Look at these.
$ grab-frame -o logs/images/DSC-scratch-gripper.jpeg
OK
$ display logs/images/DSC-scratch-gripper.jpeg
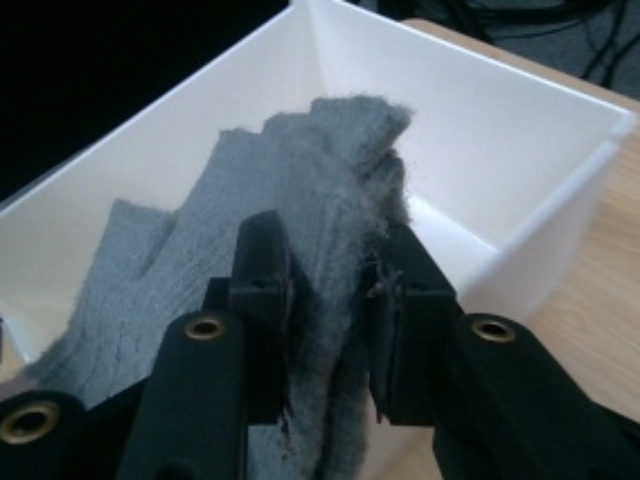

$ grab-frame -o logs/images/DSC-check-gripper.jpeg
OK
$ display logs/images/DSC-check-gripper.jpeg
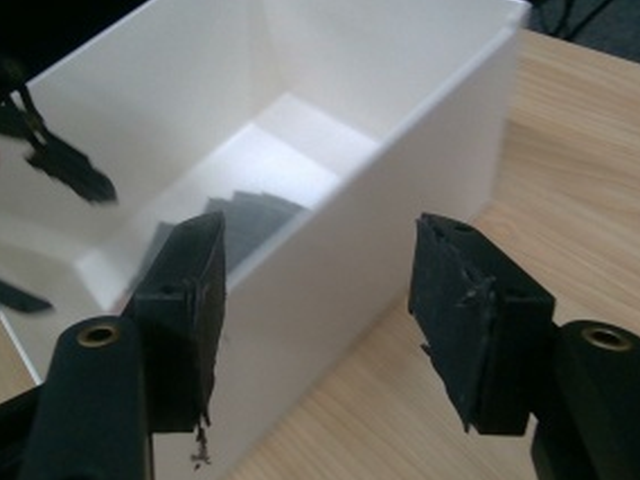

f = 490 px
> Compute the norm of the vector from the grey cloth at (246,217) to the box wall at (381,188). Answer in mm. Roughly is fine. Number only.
174
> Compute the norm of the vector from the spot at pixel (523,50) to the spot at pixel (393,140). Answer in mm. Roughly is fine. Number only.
298
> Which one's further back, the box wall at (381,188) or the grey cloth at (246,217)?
grey cloth
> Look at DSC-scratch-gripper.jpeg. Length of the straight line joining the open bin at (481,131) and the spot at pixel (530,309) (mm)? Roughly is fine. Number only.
112
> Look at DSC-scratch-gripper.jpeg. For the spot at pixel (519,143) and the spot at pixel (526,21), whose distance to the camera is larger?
spot at pixel (526,21)
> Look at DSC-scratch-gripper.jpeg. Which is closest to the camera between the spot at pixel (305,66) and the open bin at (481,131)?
open bin at (481,131)
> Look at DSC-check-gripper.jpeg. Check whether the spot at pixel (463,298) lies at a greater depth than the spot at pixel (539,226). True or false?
False.
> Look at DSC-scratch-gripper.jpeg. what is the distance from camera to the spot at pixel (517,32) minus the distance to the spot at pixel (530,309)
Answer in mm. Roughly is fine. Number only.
1103
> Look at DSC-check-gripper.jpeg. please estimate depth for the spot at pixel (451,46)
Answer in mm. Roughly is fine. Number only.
279
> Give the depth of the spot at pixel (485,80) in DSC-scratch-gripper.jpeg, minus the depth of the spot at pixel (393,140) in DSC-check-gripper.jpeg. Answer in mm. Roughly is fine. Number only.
53
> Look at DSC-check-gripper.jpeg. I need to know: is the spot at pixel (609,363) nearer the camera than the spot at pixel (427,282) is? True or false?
True.
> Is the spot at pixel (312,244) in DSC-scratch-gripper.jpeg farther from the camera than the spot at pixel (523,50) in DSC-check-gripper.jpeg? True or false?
False.
